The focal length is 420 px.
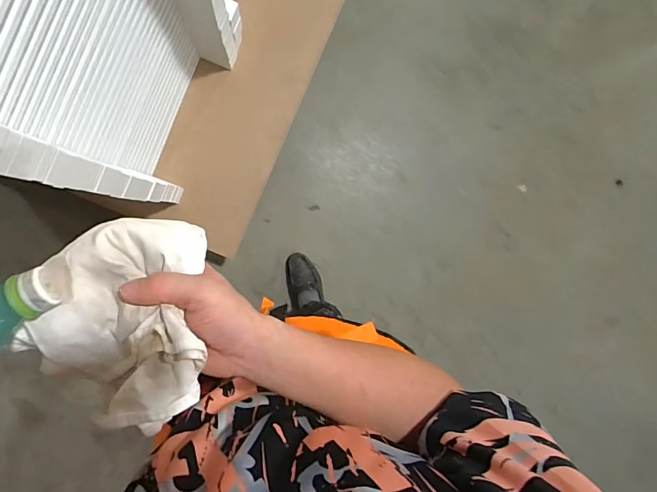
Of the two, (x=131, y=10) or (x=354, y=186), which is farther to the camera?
(x=354, y=186)

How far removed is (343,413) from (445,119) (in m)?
1.288

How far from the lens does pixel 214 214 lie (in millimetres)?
1203

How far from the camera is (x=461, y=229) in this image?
148.7 centimetres

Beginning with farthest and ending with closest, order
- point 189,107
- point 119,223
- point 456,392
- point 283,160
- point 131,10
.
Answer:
1. point 283,160
2. point 189,107
3. point 131,10
4. point 456,392
5. point 119,223

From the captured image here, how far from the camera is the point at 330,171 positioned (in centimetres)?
133.6

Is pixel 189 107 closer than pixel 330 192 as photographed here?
Yes

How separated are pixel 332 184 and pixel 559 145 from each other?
71.0 cm

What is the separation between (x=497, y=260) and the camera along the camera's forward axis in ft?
4.711

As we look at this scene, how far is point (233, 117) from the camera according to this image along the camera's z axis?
1.165 m

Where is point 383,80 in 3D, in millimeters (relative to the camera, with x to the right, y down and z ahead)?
(189, -576, 1458)

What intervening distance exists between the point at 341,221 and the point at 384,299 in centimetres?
30.5

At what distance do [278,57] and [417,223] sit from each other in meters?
0.727

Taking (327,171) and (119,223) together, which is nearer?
(119,223)

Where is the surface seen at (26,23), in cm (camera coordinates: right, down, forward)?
(-36.9, -27.3, 49.2)

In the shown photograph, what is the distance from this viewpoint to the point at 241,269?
132.8 cm

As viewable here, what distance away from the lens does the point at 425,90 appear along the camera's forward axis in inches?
57.08

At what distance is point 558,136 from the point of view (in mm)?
1331

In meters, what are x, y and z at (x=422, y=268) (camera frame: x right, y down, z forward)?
(0.338, 0.078, 1.559)

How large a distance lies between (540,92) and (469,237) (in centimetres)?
50.8

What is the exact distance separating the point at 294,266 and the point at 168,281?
1.008m

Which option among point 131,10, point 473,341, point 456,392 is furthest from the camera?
point 473,341

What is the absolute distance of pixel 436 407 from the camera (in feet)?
1.236
